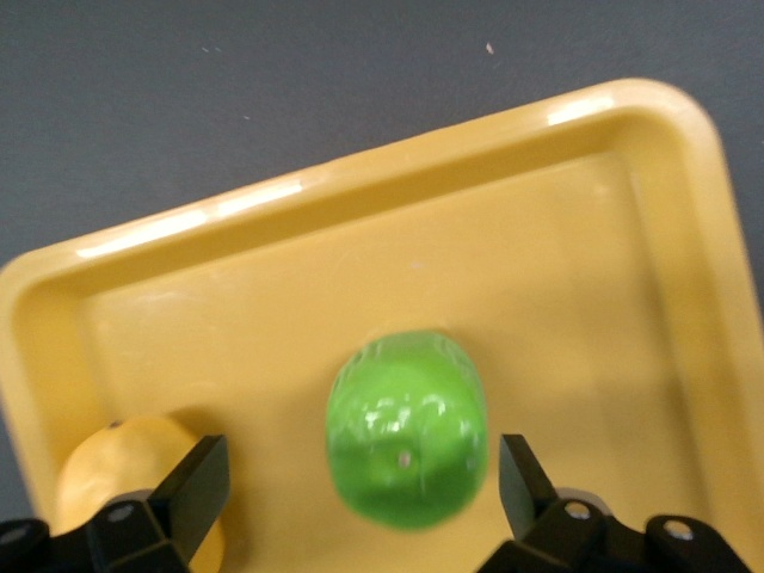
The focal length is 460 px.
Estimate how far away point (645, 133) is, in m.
0.196
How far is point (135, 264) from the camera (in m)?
0.214
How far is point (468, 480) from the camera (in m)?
0.161
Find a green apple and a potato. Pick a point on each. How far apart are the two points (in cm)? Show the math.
Green apple: pixel (407, 444), depth: about 15.5 cm
Potato: pixel (114, 472), depth: about 18.3 cm
Offset in the image plane: about 11.8 cm
Depth offset = 18.3 - 15.5 = 2.8 cm
Distance = sqrt(offset in the image plane^2 + depth offset^2) = sqrt(11.8^2 + 2.8^2) = 12.1 cm
